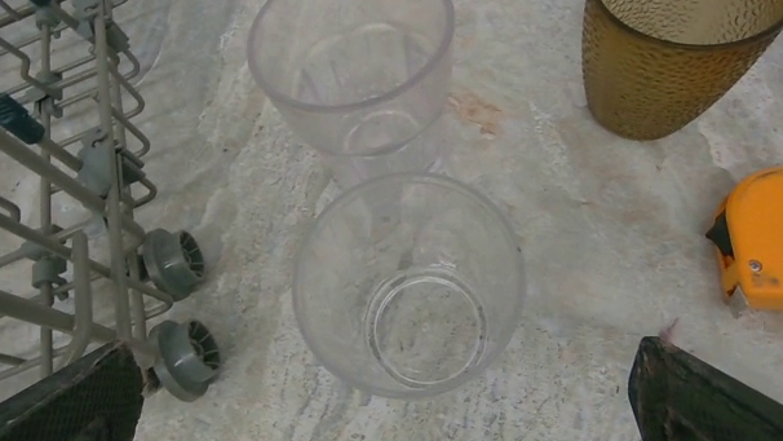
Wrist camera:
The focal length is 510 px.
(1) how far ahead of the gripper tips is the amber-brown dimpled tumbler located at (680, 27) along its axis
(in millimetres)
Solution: That'd be 184 millimetres.
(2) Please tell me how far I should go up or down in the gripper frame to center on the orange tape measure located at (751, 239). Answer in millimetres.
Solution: The up/down move of the end effector in its own frame that lines it up with the orange tape measure located at (751, 239) is 35 millimetres down.
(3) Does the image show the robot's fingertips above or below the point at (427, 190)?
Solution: The robot's fingertips appear below the point at (427, 190) in the image.
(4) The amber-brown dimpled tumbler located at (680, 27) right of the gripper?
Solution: Yes.
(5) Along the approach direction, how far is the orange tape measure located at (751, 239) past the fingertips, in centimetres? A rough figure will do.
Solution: It's 10 centimetres.
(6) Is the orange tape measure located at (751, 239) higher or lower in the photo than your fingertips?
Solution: The orange tape measure located at (751, 239) is higher in the photo.
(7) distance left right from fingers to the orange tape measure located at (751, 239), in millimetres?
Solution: 146 millimetres to the right or so.
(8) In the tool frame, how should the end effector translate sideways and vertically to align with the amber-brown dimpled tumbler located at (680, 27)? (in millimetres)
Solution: It's 145 millimetres to the right and 33 millimetres up in the gripper's frame.
